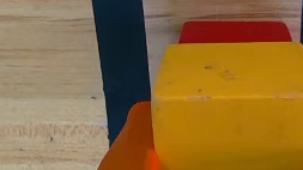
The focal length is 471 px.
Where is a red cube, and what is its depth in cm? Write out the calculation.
Position in the image: (236, 31)
Edge pixels: (181, 31), (289, 31)
Apparent size = 289 - 181 = 108 px
Real size: about 4.0 cm
Depth = focal length * real size / apparent size = 471 * 4.0 / 108 = 17.4 cm
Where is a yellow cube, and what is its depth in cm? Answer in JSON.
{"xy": [241, 126], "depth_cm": 11.4}
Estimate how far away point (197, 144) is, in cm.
11.6
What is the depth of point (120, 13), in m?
0.185
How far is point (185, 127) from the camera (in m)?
0.114
